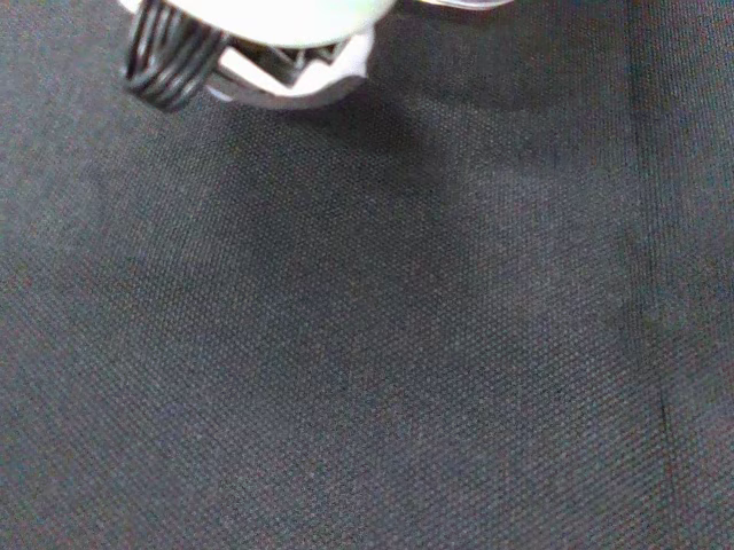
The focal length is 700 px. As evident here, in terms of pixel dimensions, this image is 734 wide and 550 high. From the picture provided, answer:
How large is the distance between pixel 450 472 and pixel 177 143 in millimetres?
71

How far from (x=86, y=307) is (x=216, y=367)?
2.2 cm

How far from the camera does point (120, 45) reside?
131 mm

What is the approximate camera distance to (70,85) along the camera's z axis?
0.416 feet

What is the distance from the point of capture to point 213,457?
0.094 m

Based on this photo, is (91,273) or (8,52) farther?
(8,52)

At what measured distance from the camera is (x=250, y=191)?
11.5 centimetres

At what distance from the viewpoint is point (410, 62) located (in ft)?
0.422

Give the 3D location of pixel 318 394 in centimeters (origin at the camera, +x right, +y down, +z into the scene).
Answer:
(-0.7, 1.7, 9.8)

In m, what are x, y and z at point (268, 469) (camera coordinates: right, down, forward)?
(-0.013, 0.026, 0.093)

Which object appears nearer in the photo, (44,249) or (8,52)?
(44,249)

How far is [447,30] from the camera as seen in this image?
13.3 centimetres

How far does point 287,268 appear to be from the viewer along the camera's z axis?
0.108m

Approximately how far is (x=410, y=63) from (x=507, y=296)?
0.164 ft

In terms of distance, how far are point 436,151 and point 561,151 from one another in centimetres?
2.1

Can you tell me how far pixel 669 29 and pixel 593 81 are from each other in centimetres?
2.1

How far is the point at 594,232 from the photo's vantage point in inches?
4.36

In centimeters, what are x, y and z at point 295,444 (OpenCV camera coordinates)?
(-1.0, 2.3, 9.5)

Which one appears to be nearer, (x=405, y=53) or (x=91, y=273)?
(x=91, y=273)

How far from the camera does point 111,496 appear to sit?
0.302 feet

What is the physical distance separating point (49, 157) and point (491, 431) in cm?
8.5
